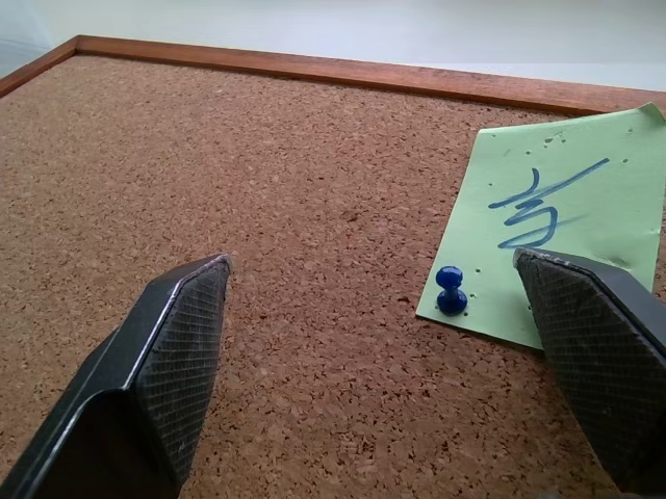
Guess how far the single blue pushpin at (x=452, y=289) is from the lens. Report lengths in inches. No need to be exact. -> That's 4 in.
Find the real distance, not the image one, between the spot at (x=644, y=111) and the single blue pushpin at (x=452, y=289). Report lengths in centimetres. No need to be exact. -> Estimated: 10 cm.
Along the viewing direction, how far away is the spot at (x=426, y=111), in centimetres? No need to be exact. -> Around 16 cm.
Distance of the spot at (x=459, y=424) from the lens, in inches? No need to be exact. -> The camera is 3 in from the spot at (x=459, y=424).
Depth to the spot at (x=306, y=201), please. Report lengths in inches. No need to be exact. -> I'd estimate 5 in.
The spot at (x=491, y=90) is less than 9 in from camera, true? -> Yep
